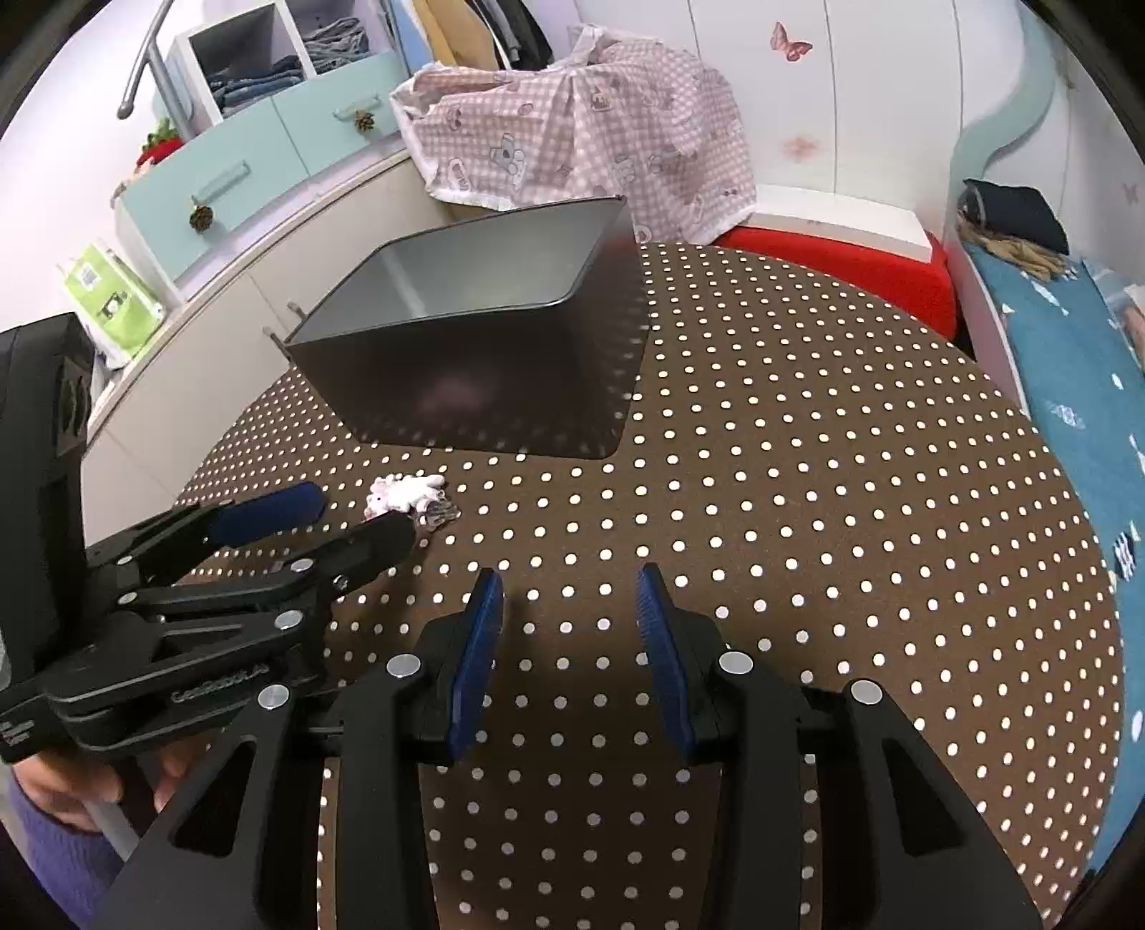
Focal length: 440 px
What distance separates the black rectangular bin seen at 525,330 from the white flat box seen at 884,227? The actual distance between the black rectangular bin seen at 525,330 and the white flat box seen at 884,227 is close to 123.3 cm.
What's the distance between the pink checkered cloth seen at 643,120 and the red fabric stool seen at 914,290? Between the pink checkered cloth seen at 643,120 and the red fabric stool seen at 914,290, the distance is 77.9 cm.
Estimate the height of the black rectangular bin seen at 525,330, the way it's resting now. The black rectangular bin seen at 525,330 stands 6.8 cm high.
